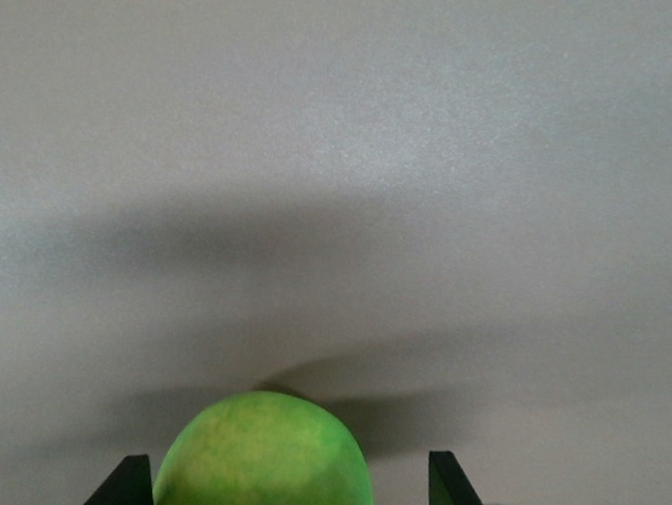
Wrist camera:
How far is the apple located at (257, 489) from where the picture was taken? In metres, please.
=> 0.145 m.
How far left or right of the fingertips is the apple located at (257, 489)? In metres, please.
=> Left by 0.010 m.
